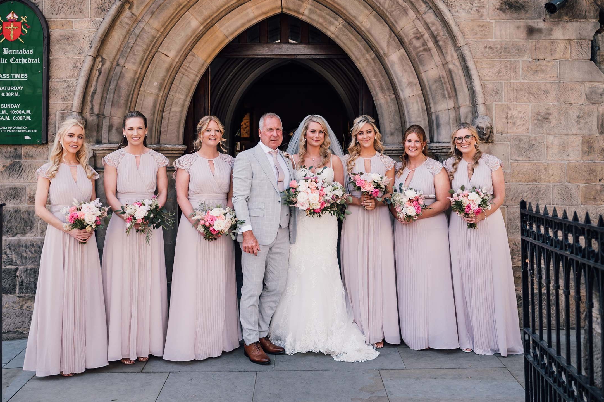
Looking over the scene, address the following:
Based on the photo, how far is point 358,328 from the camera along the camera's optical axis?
4.77 m

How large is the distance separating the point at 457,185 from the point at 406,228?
0.59m

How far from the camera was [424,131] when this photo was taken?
16.7 feet

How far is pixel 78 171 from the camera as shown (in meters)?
4.37

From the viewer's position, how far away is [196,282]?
4519 millimetres

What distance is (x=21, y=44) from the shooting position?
5.33 m

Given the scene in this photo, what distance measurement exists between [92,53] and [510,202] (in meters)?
4.38

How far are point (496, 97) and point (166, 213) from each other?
3400 mm

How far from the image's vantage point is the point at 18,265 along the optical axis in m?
5.33

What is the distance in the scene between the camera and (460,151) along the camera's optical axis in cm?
489

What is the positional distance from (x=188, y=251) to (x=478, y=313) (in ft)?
8.40

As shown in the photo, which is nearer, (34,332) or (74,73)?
(34,332)

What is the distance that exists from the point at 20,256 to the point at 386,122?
3.97 metres

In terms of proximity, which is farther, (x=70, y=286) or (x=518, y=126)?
(x=518, y=126)

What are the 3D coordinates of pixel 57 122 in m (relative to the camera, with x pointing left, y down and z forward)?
(2.41, -0.78, 5.35)

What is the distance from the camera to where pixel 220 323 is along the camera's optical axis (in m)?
4.59

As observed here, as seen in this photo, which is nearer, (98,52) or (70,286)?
(70,286)

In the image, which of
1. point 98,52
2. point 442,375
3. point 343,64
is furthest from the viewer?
point 343,64

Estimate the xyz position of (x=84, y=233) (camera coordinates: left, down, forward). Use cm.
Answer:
(168, 25, 417)

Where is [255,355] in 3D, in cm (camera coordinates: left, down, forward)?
(38, 128, 439)

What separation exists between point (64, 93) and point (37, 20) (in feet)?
2.47

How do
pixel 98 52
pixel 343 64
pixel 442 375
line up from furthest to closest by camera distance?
pixel 343 64, pixel 98 52, pixel 442 375

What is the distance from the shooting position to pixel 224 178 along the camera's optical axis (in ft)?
15.3
